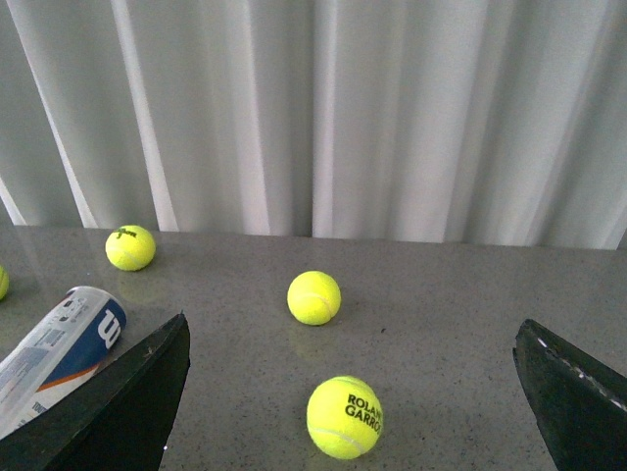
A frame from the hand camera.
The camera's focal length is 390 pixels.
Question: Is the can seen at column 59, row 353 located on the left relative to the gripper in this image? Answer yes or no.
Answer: Yes.

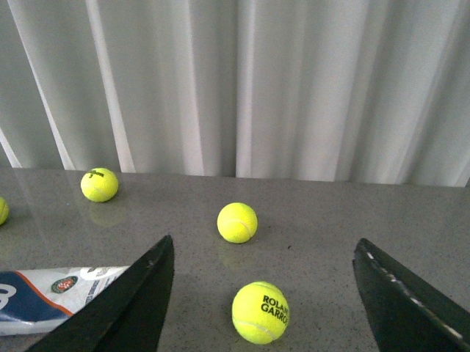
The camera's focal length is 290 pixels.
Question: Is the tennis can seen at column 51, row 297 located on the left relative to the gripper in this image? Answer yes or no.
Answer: Yes.

